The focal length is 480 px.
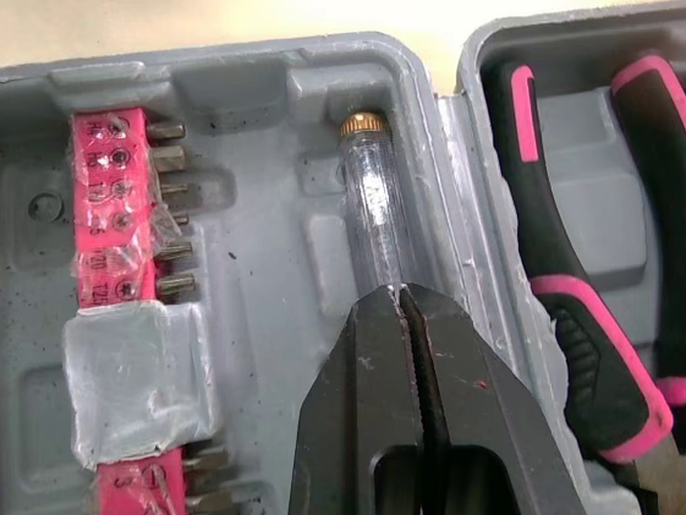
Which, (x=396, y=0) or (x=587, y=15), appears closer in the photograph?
(x=587, y=15)

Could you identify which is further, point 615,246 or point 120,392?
point 615,246

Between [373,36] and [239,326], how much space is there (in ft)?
0.247

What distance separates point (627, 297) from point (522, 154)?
0.147 ft

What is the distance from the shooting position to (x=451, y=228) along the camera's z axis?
106 mm

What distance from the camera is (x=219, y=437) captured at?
0.341ft

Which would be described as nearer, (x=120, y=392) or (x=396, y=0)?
(x=120, y=392)

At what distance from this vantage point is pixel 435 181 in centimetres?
10.8

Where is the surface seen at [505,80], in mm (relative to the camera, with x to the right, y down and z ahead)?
(40, -44, 118)

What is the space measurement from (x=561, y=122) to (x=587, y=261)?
39mm

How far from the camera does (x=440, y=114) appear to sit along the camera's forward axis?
0.112 meters

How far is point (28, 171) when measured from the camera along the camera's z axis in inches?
4.68

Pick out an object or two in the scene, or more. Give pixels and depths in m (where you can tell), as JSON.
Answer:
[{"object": "clear tester screwdriver", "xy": [373, 200]}, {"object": "pink bit strip", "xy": [125, 286], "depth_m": 0.103}]

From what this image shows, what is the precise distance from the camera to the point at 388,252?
112 mm

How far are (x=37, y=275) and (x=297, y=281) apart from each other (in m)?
0.062

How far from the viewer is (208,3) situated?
0.141 metres

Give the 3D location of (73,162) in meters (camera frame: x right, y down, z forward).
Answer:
(-0.061, -0.022, 0.109)

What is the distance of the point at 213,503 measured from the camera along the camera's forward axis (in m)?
0.099
